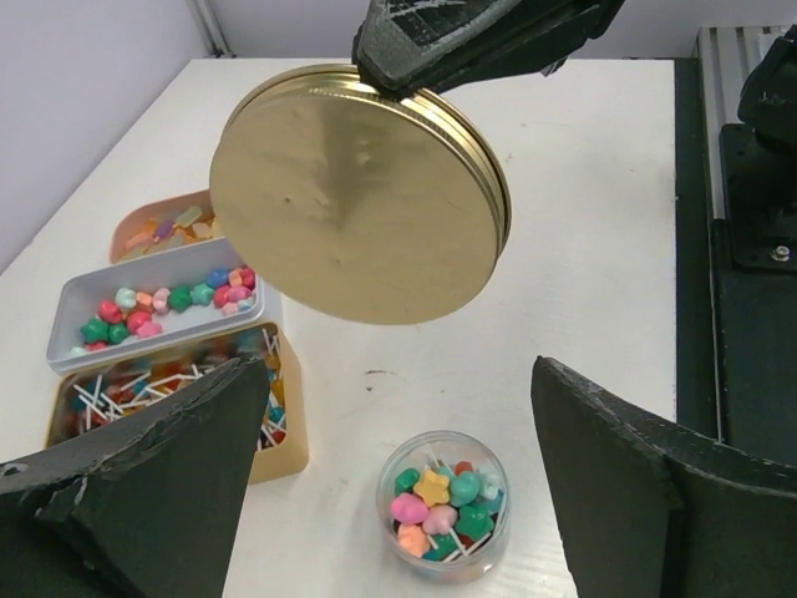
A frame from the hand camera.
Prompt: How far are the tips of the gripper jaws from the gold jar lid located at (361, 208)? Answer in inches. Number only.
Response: 1.8

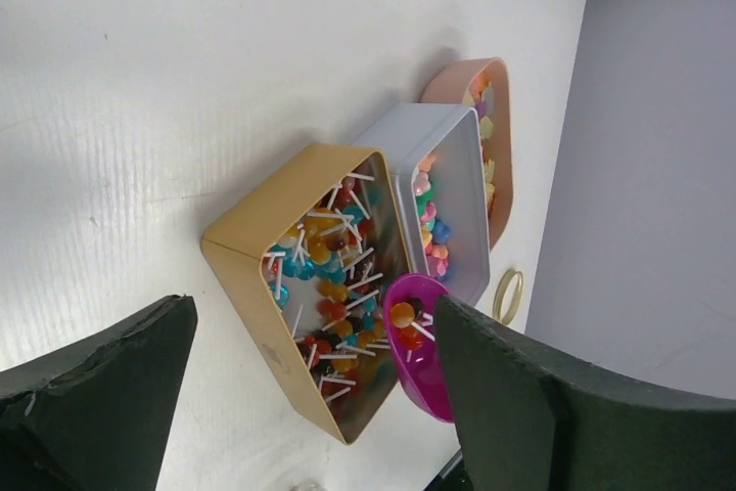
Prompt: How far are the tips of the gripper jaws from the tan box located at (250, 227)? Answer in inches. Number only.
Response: 3.9

